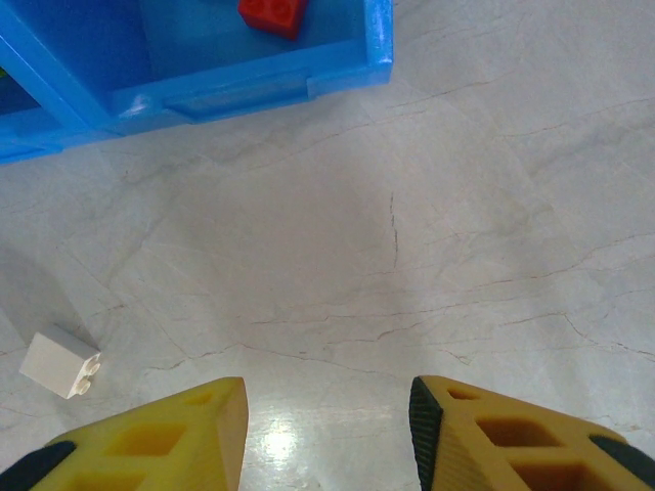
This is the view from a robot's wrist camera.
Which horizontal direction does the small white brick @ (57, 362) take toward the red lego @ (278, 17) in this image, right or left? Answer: right
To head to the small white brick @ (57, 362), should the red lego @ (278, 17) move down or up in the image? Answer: down
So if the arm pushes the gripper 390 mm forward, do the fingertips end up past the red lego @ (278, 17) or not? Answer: yes
